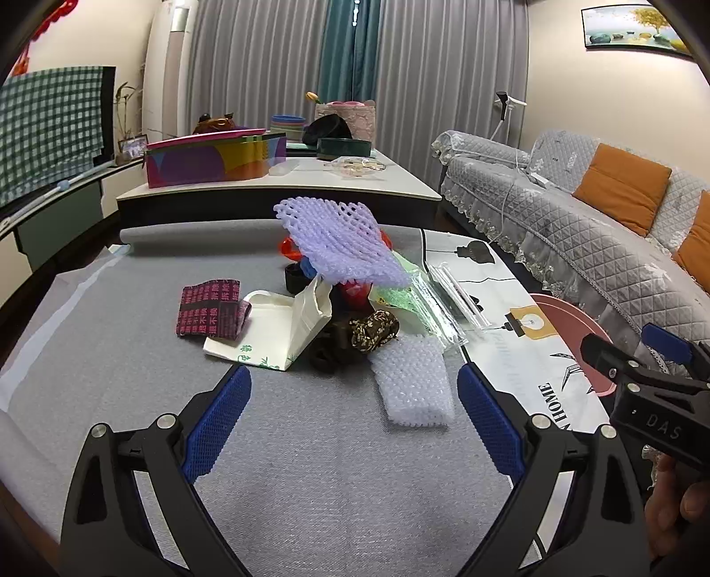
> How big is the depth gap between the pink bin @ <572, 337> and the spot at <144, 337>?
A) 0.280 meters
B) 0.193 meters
B
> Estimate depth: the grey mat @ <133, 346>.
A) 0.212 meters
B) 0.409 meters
A
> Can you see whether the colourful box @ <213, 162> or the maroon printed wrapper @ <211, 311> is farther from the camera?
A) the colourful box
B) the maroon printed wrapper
A
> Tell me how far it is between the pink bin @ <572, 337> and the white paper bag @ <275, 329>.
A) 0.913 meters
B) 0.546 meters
B
